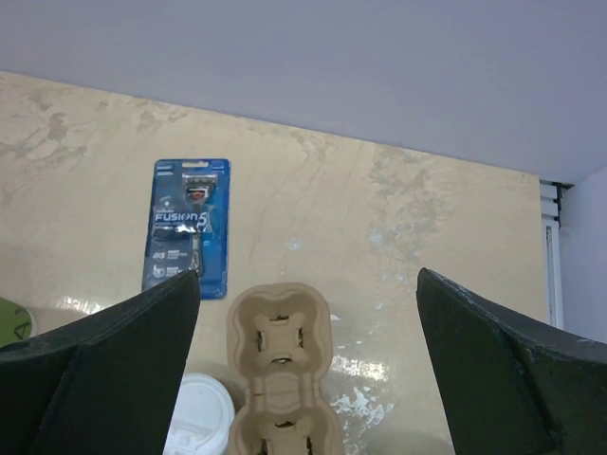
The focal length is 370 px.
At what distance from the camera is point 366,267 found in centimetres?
48.7

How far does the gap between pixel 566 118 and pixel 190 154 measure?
0.49 m

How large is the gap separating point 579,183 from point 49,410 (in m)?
0.68

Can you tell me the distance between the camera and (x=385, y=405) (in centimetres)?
43.0

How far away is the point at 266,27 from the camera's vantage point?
1.336 feet

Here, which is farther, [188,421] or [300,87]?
[300,87]

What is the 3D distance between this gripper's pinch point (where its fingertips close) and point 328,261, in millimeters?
338

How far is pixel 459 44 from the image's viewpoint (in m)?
0.38

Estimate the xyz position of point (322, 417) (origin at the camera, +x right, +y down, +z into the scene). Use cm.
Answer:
(1.1, 17.5, 35.3)

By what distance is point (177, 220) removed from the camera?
1.515 feet

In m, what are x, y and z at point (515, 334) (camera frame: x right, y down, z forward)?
(0.045, 0.022, 0.081)

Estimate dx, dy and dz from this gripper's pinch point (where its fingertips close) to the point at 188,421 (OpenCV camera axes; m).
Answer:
(-0.127, 0.178, 0.236)

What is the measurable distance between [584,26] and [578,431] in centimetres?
41.8

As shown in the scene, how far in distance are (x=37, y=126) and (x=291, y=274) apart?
42.2cm

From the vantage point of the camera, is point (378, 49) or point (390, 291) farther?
point (390, 291)

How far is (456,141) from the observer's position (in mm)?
524

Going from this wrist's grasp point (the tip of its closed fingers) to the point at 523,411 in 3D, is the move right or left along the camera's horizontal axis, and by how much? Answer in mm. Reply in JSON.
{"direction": "right", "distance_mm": 44}

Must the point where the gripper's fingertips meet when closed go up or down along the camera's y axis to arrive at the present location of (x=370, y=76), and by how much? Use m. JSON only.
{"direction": "up", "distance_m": 0.206}

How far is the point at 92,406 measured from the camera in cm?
7.7

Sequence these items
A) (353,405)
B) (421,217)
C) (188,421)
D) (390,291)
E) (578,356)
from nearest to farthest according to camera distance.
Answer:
(578,356) → (188,421) → (353,405) → (390,291) → (421,217)

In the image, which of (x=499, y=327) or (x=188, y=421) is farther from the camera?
(x=188, y=421)

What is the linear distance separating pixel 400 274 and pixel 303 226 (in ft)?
0.47

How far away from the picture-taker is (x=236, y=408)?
16.39 inches

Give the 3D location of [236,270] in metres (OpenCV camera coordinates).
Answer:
(-0.094, 0.047, 0.473)

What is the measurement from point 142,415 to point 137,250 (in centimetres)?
41.5

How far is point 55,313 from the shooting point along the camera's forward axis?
44.0 centimetres

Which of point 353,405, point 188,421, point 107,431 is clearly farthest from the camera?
point 353,405
